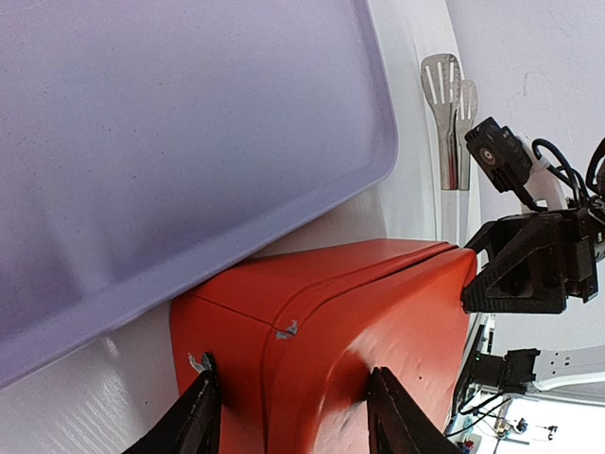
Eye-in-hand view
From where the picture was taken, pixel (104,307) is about eight centimetres away.
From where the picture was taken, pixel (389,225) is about twenty centimetres away.
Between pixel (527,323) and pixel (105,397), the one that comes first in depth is pixel (105,397).
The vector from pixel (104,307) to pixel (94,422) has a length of four centimetres.
